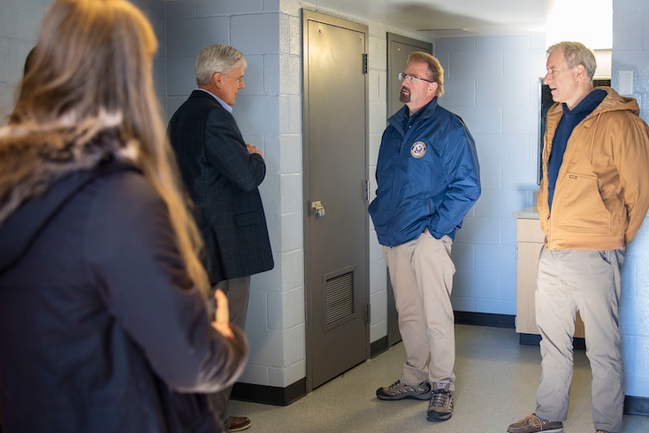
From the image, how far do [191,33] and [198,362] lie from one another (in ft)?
10.9

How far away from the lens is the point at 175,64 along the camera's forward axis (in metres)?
4.44

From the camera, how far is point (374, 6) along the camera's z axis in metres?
4.49

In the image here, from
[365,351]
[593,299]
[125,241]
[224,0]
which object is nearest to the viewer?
[125,241]

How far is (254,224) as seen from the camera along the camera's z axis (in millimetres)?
3710

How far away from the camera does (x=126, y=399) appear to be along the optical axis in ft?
4.32

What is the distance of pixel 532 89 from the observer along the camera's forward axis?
5.74 meters

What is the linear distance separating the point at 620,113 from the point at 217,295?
2.43m

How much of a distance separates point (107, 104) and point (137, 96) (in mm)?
47

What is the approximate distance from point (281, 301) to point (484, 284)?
2.22 m

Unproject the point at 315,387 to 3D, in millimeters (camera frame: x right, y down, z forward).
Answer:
(-50, 929, 4509)

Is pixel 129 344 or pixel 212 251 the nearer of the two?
pixel 129 344

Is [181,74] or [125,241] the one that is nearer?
[125,241]

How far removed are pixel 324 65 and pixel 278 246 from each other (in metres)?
1.00

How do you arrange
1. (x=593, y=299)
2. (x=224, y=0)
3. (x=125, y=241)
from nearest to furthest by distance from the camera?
(x=125, y=241) < (x=593, y=299) < (x=224, y=0)

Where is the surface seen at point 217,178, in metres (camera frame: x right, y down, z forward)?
(-0.46, -0.16, 3.61)

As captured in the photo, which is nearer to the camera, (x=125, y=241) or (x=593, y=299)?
(x=125, y=241)

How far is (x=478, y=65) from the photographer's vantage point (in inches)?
232

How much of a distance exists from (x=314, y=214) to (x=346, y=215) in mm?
380

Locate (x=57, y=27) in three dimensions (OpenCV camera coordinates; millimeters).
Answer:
(-402, -284, 1310)

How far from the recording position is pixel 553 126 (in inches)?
144

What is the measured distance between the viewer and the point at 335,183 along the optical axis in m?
4.64

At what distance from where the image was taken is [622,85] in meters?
3.89
